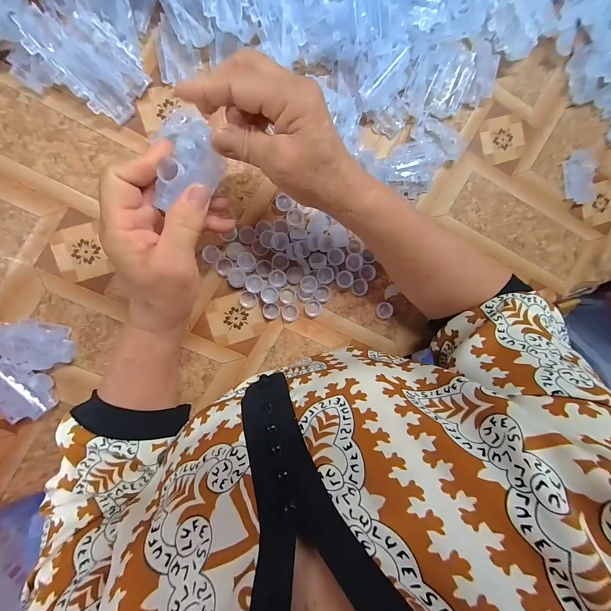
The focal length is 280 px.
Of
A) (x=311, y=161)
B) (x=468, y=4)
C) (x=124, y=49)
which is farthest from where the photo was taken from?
(x=468, y=4)

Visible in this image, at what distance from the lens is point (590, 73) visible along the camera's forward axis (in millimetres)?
371

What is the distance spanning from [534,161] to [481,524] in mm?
438

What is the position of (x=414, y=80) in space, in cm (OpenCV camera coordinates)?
(12.8, -26.5, 33.3)

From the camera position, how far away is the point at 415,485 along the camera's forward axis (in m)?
0.17

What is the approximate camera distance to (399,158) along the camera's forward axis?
332 mm

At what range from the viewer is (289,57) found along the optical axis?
0.945 feet

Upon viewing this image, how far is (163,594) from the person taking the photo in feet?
0.54

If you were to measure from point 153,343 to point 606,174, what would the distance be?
62.7 centimetres

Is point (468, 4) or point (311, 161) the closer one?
point (311, 161)

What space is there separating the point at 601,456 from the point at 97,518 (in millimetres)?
375

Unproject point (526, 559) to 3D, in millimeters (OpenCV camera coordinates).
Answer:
(113, 129, 144)

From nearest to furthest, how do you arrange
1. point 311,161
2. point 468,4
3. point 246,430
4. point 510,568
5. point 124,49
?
1. point 510,568
2. point 311,161
3. point 246,430
4. point 124,49
5. point 468,4

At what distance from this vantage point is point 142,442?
0.853 feet

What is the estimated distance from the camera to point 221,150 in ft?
0.69

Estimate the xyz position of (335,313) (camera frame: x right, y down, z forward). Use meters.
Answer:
(0.037, 0.010, 0.358)

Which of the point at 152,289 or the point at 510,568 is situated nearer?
the point at 510,568

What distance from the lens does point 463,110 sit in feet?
1.20

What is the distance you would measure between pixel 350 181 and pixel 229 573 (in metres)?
0.27

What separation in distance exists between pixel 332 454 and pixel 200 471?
0.10 m

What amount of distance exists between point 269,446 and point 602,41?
2.029 feet

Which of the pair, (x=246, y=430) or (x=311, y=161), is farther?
(x=246, y=430)

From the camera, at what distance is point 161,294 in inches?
8.42
